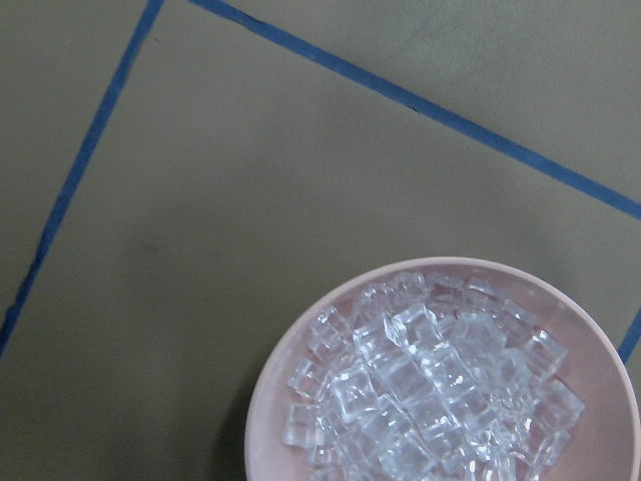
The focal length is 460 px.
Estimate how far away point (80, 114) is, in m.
0.33
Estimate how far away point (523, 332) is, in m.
0.28
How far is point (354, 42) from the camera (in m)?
0.32
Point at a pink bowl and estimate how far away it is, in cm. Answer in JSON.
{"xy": [602, 451], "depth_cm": 25.6}
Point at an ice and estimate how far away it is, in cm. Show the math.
Position in the image: (301, 431)
Opposite edges: (302, 404), (302, 447)
Size in pixels = 447 - 404 = 43 px
Physical size ≈ 2.6 cm
Depth = focal length * physical size / size in pixels = 460 * 2.6 / 43 = 27.8 cm
